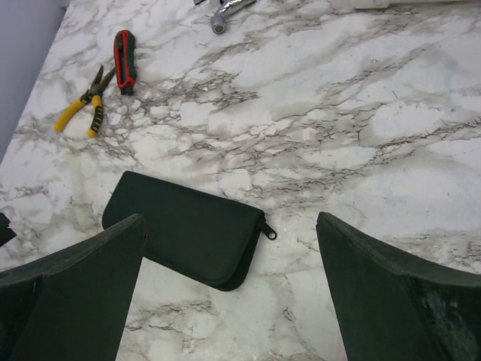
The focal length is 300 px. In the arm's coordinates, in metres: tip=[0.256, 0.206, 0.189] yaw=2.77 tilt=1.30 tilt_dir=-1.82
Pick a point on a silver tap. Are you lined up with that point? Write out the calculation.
Silver tap: pixel (216, 22)
Going straight down, the gripper lands at: (308, 264)
Error right in the picture ~ -0.097 m
Error up in the picture ~ 0.355 m
Picture right, in the arm's axes = (cos(yaw), sin(yaw)) = (cos(2.77), sin(2.77)) = (-0.932, 0.363)
Picture up, in the arm's axes = (-sin(yaw), cos(yaw)) = (-0.363, -0.932)
Move = error right * picture right + error up * picture up = -0.097 * (-0.932, 0.363) + 0.355 * (-0.363, -0.932) = (-0.038, -0.366) m
New position = tip + move = (0.256, 0.206) + (-0.038, -0.366) = (0.218, -0.160) m
Distance to move = sqrt((-0.038)**2 + (-0.366)**2) = 0.368 m
Lined up (within 0.02 m)? 0.368 >= 0.02, so no
